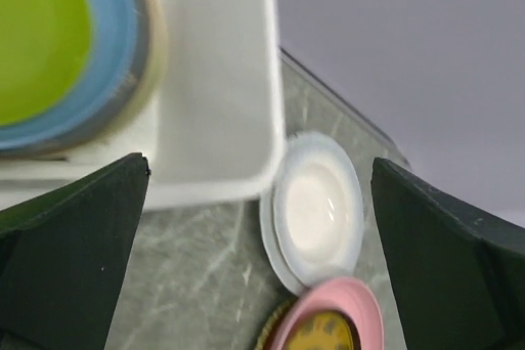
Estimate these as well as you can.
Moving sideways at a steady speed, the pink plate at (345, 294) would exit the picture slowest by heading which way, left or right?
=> left
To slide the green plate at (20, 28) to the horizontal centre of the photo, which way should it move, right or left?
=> right
